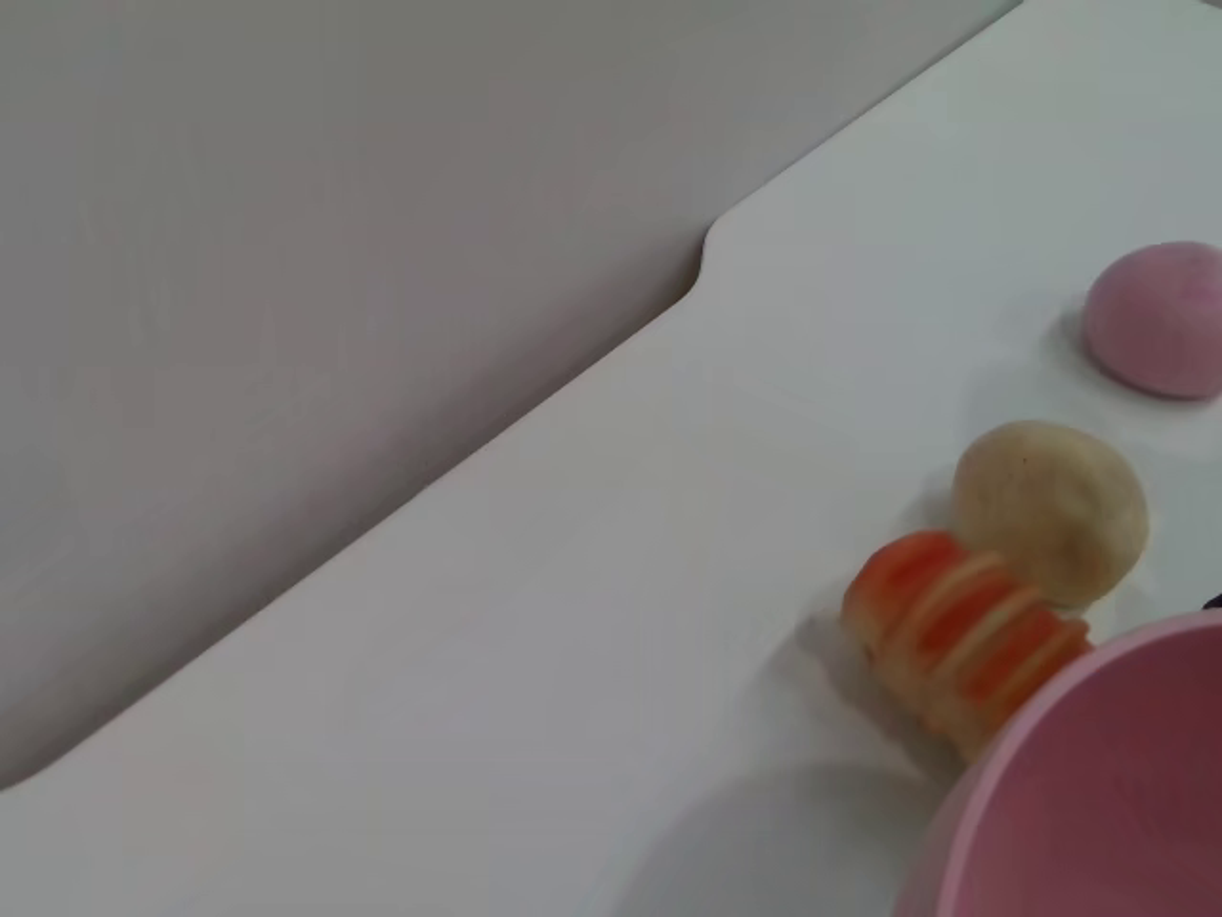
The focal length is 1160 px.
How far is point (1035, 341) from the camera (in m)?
0.494
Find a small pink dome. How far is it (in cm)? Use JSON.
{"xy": [1152, 323], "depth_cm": 45.3}
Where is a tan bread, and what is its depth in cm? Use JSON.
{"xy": [1051, 497], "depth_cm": 37.9}
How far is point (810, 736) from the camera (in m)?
0.362
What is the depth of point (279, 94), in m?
0.316
